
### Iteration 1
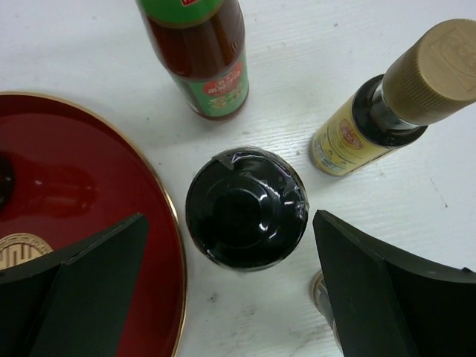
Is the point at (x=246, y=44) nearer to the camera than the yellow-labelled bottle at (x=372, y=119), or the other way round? the yellow-labelled bottle at (x=372, y=119)
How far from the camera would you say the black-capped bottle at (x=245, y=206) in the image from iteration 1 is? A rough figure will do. about 11cm

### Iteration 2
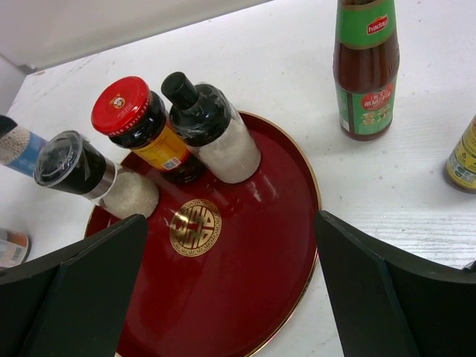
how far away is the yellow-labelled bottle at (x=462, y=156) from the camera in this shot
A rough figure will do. about 23cm
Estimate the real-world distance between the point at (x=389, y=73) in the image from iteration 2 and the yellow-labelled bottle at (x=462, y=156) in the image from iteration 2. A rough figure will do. about 9cm
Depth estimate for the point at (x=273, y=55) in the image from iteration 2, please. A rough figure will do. about 42cm
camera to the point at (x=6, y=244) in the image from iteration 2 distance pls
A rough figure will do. about 41cm
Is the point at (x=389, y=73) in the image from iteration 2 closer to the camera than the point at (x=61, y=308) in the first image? nope
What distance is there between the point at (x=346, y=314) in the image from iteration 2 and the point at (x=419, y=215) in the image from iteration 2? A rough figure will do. about 21cm
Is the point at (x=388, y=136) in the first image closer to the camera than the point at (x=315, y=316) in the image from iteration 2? yep
